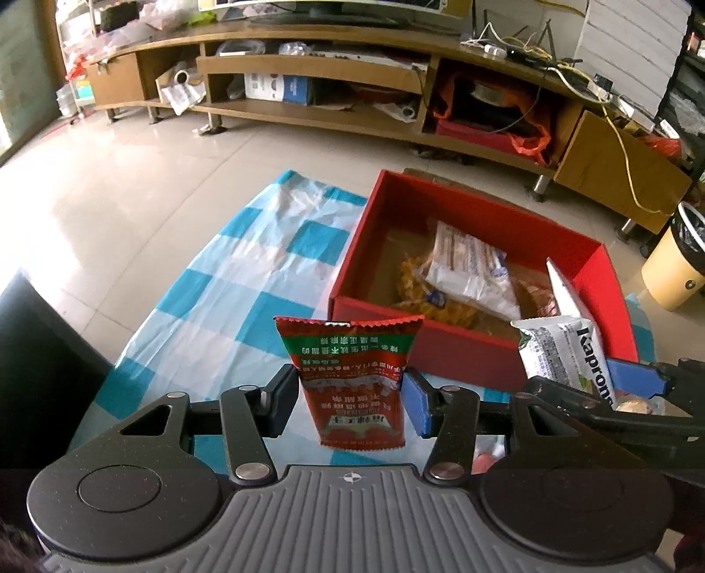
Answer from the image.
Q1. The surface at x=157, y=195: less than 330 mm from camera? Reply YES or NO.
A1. NO

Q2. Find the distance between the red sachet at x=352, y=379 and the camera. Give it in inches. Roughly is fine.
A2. 6 in

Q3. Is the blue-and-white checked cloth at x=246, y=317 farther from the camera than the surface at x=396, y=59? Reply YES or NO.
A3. NO

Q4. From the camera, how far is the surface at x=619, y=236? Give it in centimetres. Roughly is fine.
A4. 85 cm

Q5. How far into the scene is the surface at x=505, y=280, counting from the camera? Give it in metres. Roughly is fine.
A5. 0.27 m

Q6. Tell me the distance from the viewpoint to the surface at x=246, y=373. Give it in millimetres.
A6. 257 mm

